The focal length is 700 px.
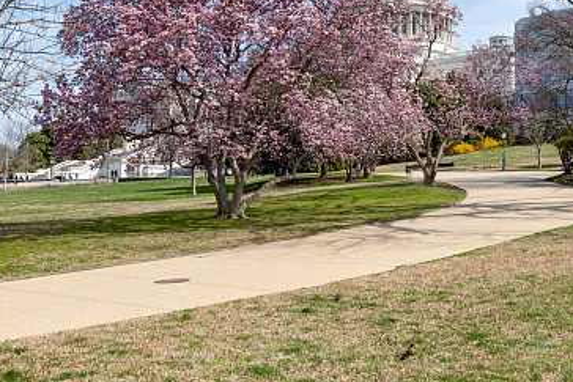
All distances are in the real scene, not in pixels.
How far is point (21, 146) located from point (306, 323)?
8216 centimetres

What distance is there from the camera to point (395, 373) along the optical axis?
18.4ft

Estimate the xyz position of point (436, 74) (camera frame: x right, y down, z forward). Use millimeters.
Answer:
(9802, -7592, 44552)

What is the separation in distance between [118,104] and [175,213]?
24.2 ft

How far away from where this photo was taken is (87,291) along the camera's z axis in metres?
10.2

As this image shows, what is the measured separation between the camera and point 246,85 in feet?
61.8

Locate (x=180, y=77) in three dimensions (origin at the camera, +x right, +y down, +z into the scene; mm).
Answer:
(-2736, -2992, 18675)

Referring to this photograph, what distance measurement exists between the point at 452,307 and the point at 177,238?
33.1 feet

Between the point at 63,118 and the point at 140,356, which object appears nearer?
the point at 140,356

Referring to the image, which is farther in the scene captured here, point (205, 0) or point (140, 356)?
point (205, 0)

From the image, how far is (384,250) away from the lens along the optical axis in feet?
42.1

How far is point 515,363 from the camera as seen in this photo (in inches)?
221

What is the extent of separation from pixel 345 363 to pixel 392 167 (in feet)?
165

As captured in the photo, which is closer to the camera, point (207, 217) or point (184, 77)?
point (184, 77)

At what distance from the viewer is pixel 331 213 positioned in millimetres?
21087

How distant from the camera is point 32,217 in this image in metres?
27.1

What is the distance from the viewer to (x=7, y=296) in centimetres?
1016

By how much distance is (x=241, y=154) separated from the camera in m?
18.3

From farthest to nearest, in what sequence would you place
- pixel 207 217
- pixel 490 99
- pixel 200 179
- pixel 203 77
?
pixel 200 179, pixel 490 99, pixel 207 217, pixel 203 77

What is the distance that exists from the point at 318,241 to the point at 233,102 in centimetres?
546

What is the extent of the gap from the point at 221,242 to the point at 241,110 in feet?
16.1

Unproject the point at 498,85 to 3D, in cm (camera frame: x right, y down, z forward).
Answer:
(1230, -613, 3941)

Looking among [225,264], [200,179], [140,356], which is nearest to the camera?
[140,356]
